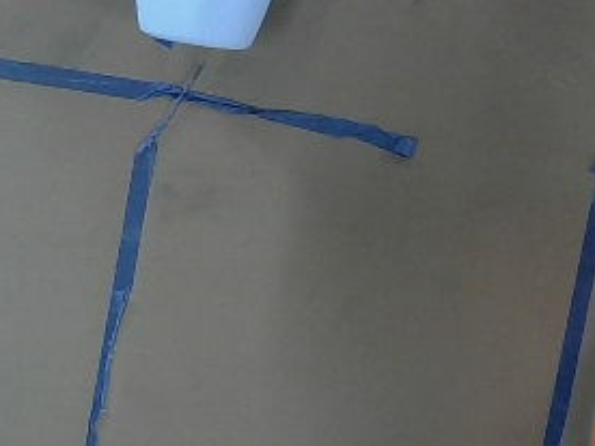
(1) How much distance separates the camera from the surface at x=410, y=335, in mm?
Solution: 537 mm
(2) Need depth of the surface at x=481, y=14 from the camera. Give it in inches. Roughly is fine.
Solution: 20 in
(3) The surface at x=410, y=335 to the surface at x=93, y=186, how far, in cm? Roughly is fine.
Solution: 18 cm
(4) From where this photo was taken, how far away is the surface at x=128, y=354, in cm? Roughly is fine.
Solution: 51 cm
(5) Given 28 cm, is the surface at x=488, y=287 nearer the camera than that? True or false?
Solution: false
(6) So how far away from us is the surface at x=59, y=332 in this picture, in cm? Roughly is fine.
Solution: 50 cm
